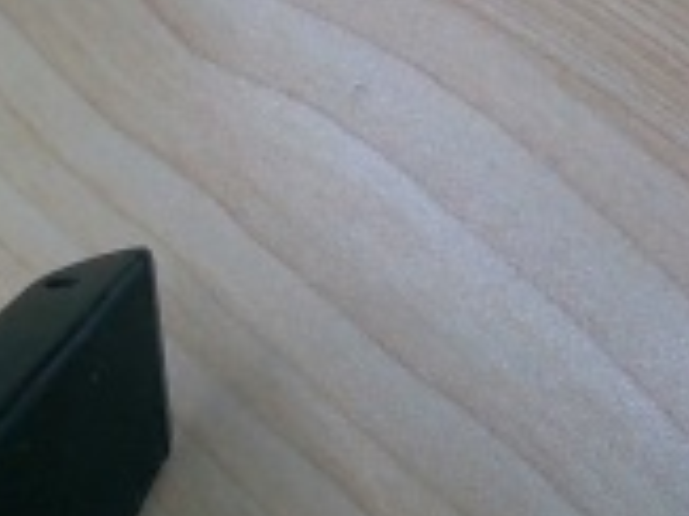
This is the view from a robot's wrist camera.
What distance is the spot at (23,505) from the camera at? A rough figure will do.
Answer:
Depth: 7 cm.
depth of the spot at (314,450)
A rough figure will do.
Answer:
Close to 10 cm.
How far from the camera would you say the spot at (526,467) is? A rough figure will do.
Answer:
Close to 10 cm.
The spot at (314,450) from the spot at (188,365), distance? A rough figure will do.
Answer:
About 2 cm apart.
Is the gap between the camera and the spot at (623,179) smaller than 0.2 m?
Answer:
Yes
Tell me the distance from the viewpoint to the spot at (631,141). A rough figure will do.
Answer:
12 cm from the camera.
